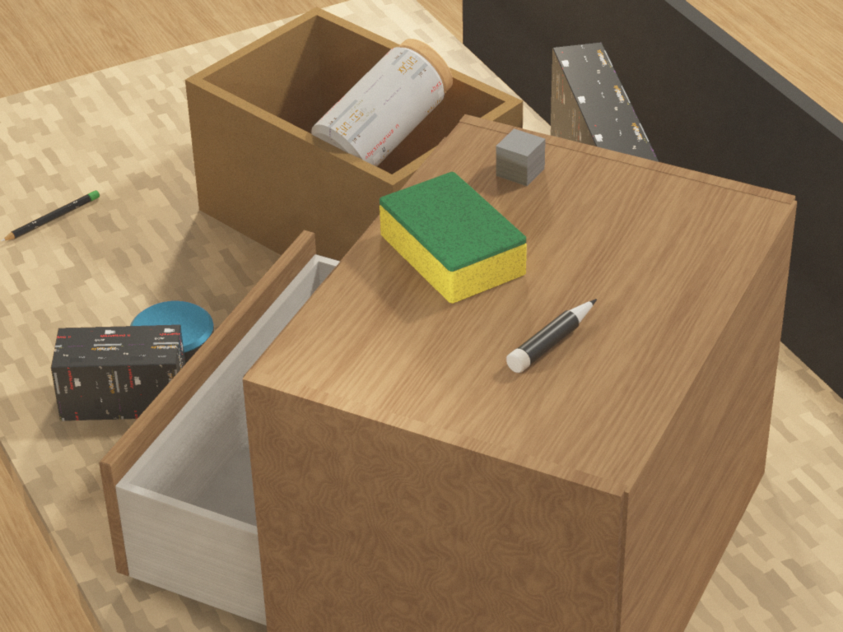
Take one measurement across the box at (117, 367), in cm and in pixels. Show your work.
Physical span ≈ 9.0 cm
Opposite edges: (117, 327), (119, 419)
Apparent span = √((119 − 117)² + (419 − 327)²) = 92 px
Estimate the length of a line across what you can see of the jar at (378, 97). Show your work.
Physical span ≈ 7.4 cm
Opposite edges: (360, 79), (412, 130)
Apparent span = √((412 − 360)² + (130 − 79)²) = 73 px
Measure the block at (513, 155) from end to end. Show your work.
Physical span ≈ 4.6 cm
Opposite edges: (495, 149), (544, 165)
Apparent span = √((544 − 495)² + (165 − 149)²) = 52 px
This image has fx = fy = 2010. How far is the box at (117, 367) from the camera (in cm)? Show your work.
Distance = focal length × physical span ÷ apparent span = 2010 × 9.0 ÷ 92 = 196.6 cm
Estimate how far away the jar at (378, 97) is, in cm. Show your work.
Distance = focal length × physical span ÷ apparent span = 2010 × 7.4 ÷ 73 = 203.8 cm
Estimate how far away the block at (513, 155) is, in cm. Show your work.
Distance = focal length × physical span ÷ apparent span = 2010 × 4.6 ÷ 52 = 177.8 cm
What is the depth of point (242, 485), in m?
1.869
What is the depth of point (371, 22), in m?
2.551
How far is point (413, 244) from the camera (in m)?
1.615
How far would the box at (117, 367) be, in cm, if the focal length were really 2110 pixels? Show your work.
Distance = focal length × physical span ÷ apparent span = 2110 × 9.0 ÷ 92 = 206.4 cm
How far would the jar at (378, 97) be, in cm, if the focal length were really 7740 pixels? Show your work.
Distance = focal length × physical span ÷ apparent span = 7740 × 7.4 ÷ 73 = 784.6 cm
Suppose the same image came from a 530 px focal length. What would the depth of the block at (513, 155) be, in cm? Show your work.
Distance = focal length × physical span ÷ apparent span = 530 × 4.6 ÷ 52 = 46.9 cm
